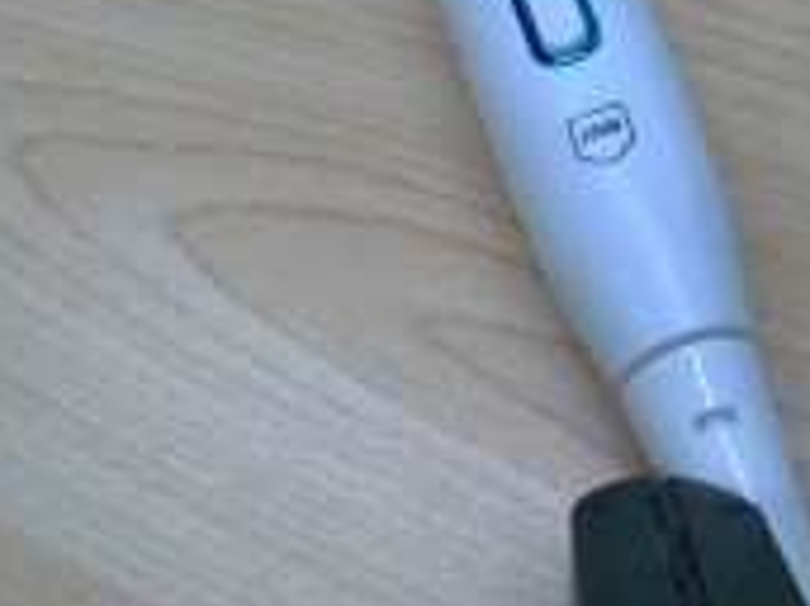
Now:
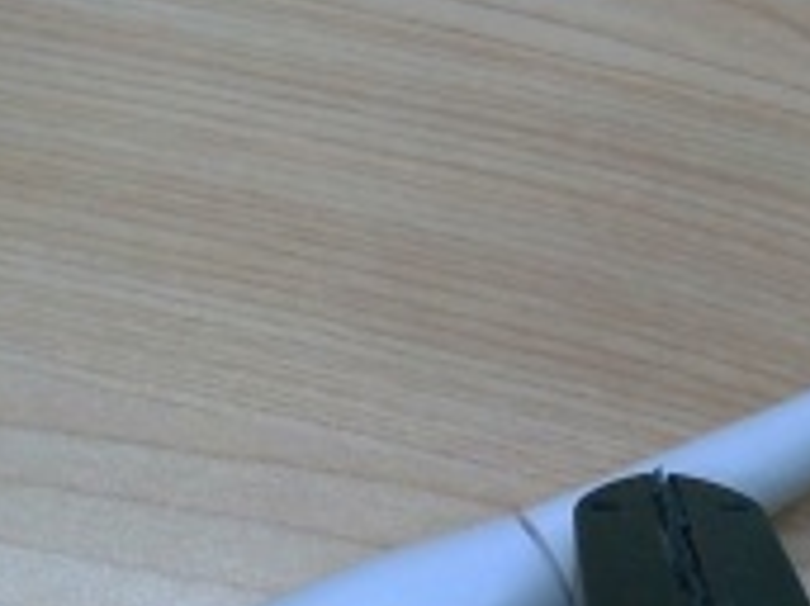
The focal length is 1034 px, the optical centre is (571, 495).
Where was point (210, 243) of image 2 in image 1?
out of view
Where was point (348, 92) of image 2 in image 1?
out of view
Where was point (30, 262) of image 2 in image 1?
out of view
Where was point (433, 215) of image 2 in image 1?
out of view
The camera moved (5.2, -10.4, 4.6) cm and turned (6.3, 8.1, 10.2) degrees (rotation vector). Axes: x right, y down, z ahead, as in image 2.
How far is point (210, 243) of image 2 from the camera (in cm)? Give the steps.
Match in image 1: out of view, so can't triangulate
Estimated depth ≈ 14.8 cm
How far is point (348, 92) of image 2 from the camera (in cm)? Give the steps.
Match in image 1: out of view, so can't triangulate
Estimated depth ≈ 16.0 cm
